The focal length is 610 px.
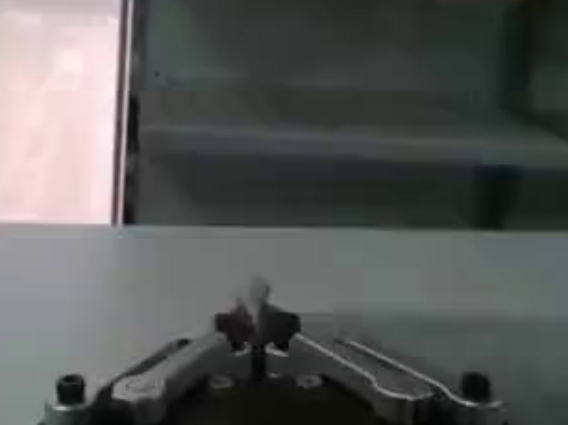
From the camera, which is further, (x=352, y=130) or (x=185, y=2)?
(x=185, y=2)

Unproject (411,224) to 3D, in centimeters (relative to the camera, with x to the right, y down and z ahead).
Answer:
(32.0, 2.8, 160.9)

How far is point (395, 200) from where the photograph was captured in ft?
5.147

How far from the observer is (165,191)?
1.400 m

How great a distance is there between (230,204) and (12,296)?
3.569 feet

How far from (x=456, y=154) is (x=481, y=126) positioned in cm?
19.7

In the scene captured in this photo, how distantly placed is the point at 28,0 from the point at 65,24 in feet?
0.339

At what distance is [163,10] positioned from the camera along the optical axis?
1.279 m

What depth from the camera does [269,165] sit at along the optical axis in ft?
4.749

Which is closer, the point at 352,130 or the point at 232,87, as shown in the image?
the point at 352,130

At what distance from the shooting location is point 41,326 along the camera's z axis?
13.79 inches

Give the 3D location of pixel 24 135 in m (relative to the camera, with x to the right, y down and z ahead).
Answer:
(-0.673, -0.198, 1.511)

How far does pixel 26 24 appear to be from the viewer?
4.631ft

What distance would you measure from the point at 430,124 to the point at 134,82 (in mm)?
664

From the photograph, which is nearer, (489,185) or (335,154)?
(335,154)

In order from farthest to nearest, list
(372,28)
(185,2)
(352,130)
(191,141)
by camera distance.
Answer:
(372,28) > (185,2) > (352,130) > (191,141)

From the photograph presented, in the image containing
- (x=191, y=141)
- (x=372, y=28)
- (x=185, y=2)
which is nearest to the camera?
(x=191, y=141)

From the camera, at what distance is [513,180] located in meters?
1.515

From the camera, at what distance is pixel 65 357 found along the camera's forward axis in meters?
0.328

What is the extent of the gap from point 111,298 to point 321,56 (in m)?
1.127

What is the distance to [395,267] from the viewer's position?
19.50 inches

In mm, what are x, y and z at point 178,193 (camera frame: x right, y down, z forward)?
(-249, -46, 1411)

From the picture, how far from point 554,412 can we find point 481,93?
4.335 ft
